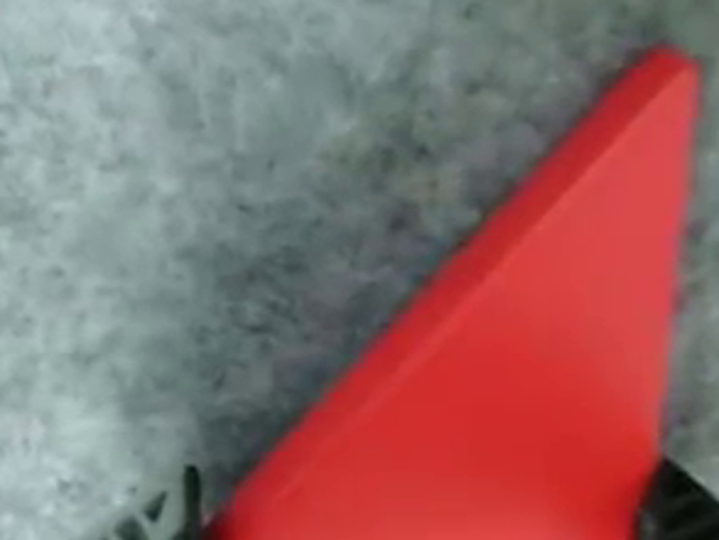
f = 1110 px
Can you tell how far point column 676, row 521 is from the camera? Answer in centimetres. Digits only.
11.1
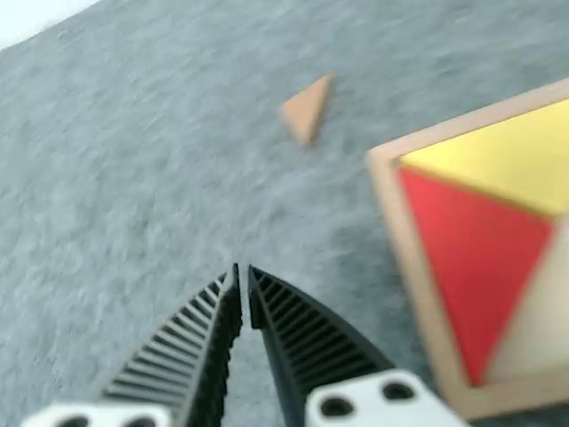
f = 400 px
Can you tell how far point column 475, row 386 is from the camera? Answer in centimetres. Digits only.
15.0
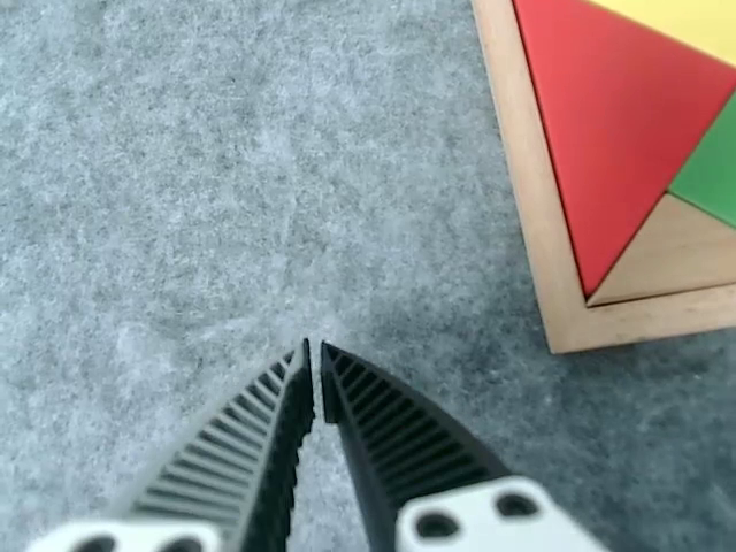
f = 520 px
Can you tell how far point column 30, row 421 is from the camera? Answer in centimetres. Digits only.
16.8
